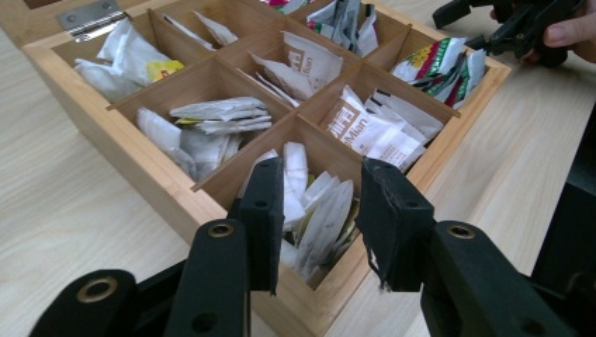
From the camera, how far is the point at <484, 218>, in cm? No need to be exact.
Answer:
23 cm
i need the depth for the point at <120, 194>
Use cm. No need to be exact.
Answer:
21 cm
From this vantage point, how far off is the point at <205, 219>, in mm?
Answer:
130 mm
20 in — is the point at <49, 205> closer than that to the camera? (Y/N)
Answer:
Y
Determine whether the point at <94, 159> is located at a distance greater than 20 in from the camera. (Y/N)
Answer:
N
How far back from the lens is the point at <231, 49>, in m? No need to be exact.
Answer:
0.20 m
